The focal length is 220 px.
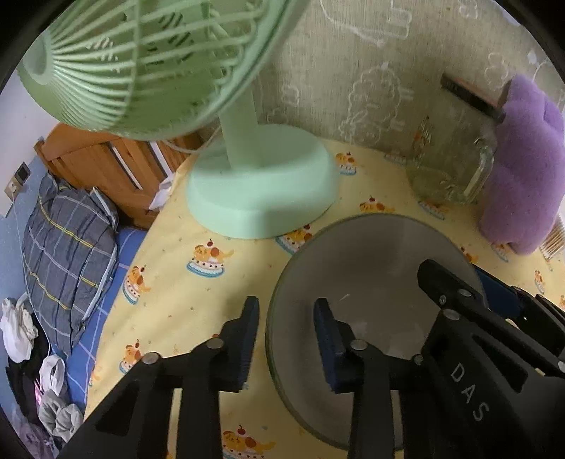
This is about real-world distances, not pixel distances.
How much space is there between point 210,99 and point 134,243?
2.133ft

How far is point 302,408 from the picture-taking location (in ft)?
0.246

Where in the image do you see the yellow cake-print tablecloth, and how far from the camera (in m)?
(198,297), 0.166 m

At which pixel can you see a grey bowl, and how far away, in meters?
(367,268), 0.132 meters

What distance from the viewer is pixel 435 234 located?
0.346 feet

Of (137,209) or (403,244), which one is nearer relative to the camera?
(403,244)

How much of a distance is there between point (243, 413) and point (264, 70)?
1.147 feet

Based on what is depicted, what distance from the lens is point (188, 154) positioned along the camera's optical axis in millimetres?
315

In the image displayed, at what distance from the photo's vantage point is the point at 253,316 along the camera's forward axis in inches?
3.94

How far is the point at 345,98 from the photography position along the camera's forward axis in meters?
0.214

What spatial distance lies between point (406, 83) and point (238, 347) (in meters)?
0.289

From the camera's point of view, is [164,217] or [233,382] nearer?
[233,382]

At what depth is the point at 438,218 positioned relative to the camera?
194 mm

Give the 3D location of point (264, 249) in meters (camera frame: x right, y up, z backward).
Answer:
(-0.018, -0.002, -0.185)

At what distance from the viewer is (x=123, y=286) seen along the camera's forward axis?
0.169 meters

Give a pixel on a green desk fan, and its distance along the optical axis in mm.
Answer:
(261, 184), 198 mm

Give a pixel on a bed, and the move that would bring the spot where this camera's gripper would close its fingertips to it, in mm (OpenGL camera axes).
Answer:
(125,248), offset (-500, 28, -417)

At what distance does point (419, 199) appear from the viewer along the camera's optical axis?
207mm

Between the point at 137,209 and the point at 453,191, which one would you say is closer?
the point at 453,191

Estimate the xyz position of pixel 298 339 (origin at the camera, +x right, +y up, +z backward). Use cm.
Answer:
(0.7, -4.8, -10.5)

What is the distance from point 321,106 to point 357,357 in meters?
0.275
